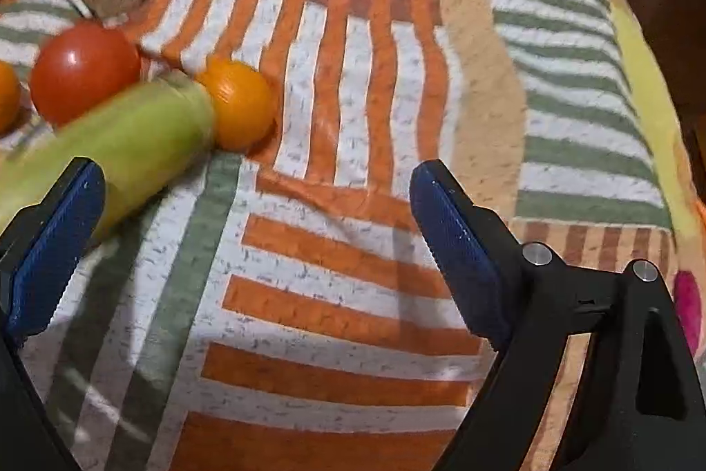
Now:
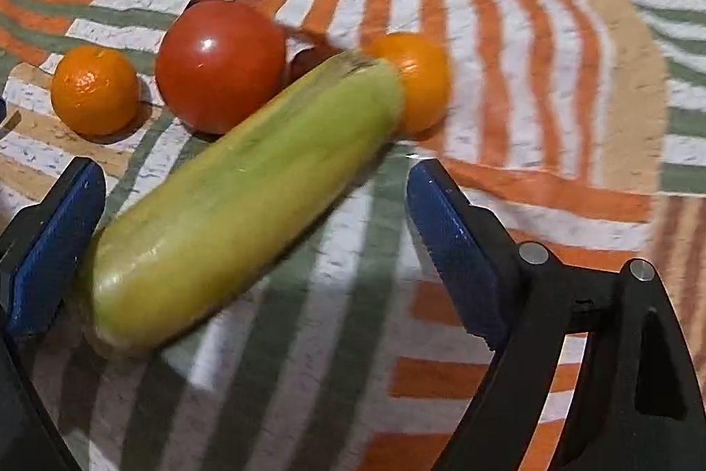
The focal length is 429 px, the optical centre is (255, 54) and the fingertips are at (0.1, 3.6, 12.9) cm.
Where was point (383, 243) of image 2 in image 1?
[203, 238]
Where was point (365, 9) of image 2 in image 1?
[219, 39]
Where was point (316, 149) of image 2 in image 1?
[123, 154]
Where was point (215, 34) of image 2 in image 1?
[78, 54]
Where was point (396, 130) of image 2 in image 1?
[209, 144]
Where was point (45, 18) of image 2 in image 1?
out of view
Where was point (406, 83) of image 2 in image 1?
[217, 105]
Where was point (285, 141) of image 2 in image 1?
[97, 146]
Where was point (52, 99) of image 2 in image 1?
out of view
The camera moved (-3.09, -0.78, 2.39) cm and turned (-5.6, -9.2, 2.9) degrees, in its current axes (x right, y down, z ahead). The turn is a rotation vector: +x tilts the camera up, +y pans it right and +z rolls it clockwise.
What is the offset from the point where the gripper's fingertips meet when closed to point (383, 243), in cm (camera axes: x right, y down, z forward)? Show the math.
Same point in image 1: (203, 238)
Lens distortion: too large to triangulate
Estimated depth ~ 11.4 cm
Right of the camera ~ 3.8 cm
Down from the camera ~ 5.6 cm
From the fingertips = (right, down, depth) - fingertips = (3.8, 5.6, 11.4) - (0.1, 3.6, 12.9) = (3.7, 2.0, -1.5) cm
Between the fingers? maybe
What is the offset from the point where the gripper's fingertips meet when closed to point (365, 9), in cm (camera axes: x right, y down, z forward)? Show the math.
Same point in image 1: (219, 39)
Lens distortion: small
Corrected for the turn = (219, 39) rotated by (5.6, 9.2, -2.9) degrees = (286, -3)
Disparity in x = 286 - 365 = -79 px
Pixels from centre = 286 - 255 = 31 px
Depth = (focal length * move right - pixels from centre * move ahead) / disparity = (429 * (-3.09) - 31 * 2.39) / (-79) = (-1325.61 - 74.09) / (-79) = -1399.7 / (-79) = 17.7 cm
Right of the camera ~ 4.7 cm
Down from the camera ~ -1.9 cm
From the fingertips = (right, down, depth) - fingertips = (4.7, -1.9, 17.7) - (0.1, 3.6, 12.9) = (4.6, -5.5, 4.8) cm
Between the fingers? no
